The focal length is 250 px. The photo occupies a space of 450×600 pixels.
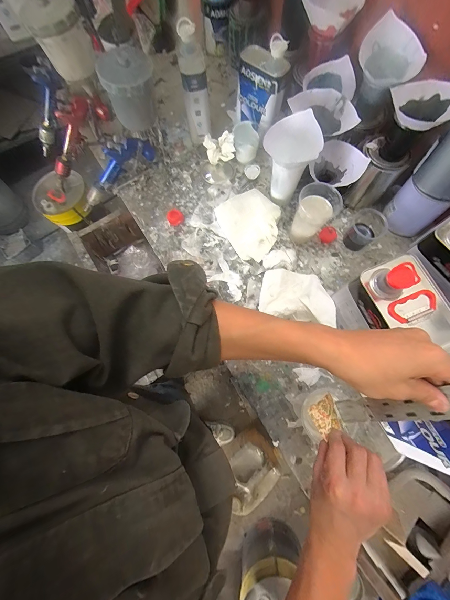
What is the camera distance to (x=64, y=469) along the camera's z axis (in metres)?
0.193

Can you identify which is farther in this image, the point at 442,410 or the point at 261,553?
the point at 261,553

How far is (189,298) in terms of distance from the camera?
9.29 inches

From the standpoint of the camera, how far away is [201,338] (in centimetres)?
23.2

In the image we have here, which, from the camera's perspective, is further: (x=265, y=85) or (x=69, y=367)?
(x=265, y=85)

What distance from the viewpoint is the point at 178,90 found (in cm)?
81.1

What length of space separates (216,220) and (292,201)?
212 millimetres

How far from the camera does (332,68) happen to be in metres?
0.577

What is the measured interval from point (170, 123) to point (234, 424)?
130.0 centimetres

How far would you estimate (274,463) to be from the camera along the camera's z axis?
0.945 m

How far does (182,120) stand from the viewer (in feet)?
2.551

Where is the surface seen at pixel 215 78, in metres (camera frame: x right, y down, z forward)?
(-0.031, -0.744, 0.850)

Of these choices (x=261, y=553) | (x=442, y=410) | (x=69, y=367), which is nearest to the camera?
(x=69, y=367)

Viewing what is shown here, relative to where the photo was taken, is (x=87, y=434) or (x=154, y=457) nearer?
(x=87, y=434)

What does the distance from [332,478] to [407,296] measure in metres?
0.290

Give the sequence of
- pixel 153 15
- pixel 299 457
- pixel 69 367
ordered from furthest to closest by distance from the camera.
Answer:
1. pixel 153 15
2. pixel 299 457
3. pixel 69 367

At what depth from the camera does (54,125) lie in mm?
808

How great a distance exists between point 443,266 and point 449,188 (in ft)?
0.591

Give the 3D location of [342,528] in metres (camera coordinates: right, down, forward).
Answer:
(0.132, 0.257, 0.284)

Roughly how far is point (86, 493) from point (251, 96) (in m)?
0.809

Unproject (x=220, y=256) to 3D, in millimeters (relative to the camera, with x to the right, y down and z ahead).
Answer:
(-12, -109, 632)

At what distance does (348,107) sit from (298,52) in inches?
11.04

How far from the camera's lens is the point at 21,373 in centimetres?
17.6
